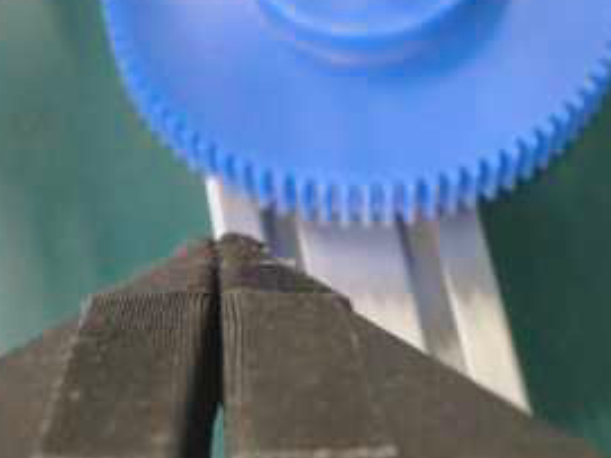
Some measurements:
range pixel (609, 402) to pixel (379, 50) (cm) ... 10
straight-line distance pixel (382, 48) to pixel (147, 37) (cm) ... 5
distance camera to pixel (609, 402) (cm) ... 34
